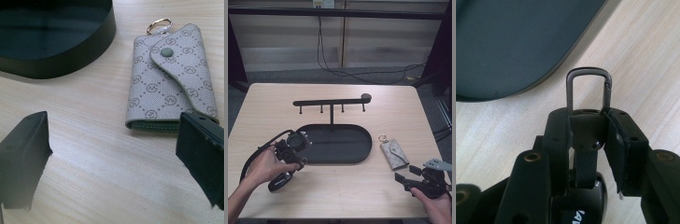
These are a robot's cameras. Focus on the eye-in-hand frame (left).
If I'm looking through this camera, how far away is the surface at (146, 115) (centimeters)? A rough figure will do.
It's about 16cm away.
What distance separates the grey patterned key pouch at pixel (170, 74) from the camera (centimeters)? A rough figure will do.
16cm from the camera.
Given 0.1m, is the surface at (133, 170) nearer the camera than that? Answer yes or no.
No.
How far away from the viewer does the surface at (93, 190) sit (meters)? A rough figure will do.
It's roughly 0.15m from the lens.
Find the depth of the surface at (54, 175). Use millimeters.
It's roughly 159mm from the lens.
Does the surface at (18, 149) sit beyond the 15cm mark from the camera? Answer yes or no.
No.
